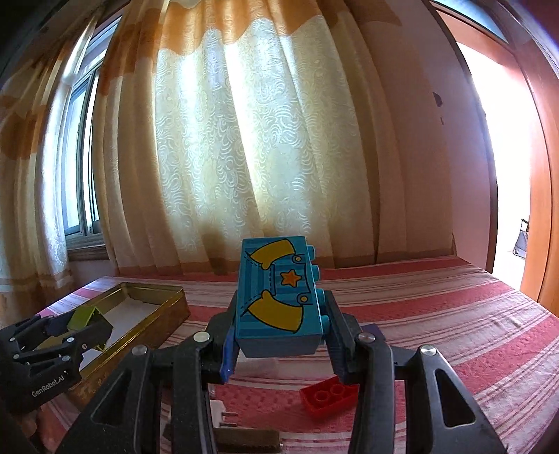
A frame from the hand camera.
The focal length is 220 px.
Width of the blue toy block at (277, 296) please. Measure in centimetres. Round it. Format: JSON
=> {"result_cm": 4}
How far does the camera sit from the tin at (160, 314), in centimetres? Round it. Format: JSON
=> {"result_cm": 27}
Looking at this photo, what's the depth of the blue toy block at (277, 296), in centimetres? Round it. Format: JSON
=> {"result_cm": 10}
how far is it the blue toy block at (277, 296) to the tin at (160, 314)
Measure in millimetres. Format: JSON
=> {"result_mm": 264}
